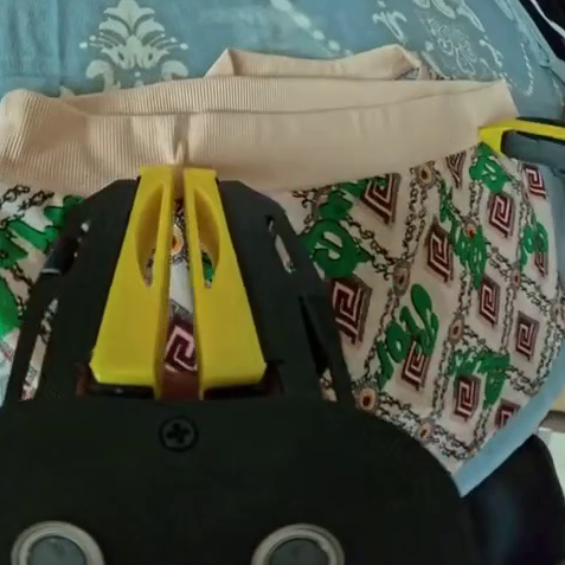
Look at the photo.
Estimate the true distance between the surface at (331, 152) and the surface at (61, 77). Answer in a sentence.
My estimate is 190 mm.
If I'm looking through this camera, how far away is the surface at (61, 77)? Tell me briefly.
About 144 mm.
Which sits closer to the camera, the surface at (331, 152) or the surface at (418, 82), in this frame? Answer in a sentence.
The surface at (331, 152) is closest.
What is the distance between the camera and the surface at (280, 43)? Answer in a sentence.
The camera is 212 mm from the surface at (280, 43).
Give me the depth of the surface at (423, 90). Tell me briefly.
264 mm from the camera.
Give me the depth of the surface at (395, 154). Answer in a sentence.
It's roughly 252 mm from the lens.
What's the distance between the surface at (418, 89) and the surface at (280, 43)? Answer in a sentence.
It comes to 137 mm.
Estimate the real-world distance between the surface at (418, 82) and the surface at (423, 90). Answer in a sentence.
It's about 9 mm.
